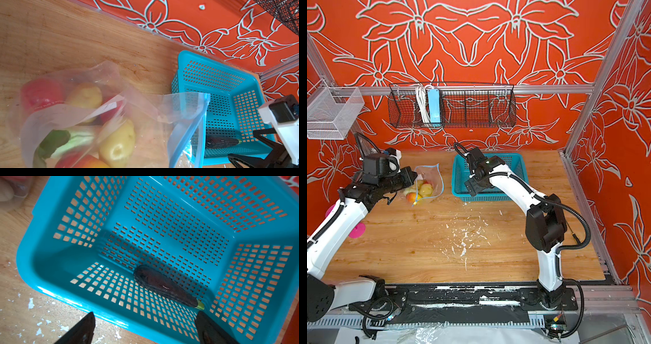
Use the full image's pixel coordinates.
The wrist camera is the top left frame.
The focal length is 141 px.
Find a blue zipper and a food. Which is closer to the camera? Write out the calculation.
Blue zipper: pixel (184, 141), depth ≈ 10.5 cm
Food: pixel (117, 146), depth ≈ 22.9 cm
Depths: 10.5 < 22.9
Closer to the camera: blue zipper
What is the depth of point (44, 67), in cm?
29.5
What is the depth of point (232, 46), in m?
0.607
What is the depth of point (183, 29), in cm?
51.1
